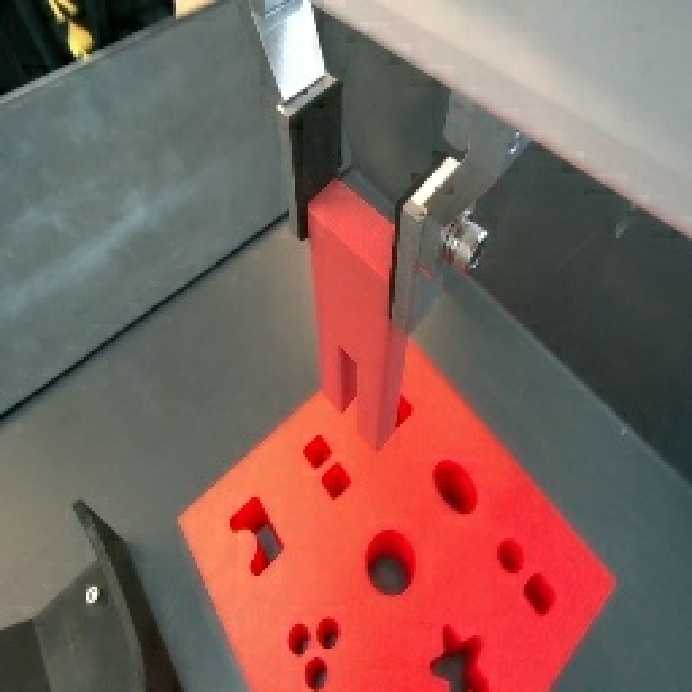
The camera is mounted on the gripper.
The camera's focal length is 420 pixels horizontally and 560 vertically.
> How far from the camera would you say the point at (309, 409) is?
around 36.4 cm
> Depth to the point at (593, 569), please.
around 29.7 cm
> The point at (685, 498) and the point at (593, 569): distance?
around 14.2 cm
> Could you estimate how far the point at (652, 536) is from the camera?
around 35.4 cm
> Estimate the distance between the camera and the point at (336, 547).
around 31.1 cm
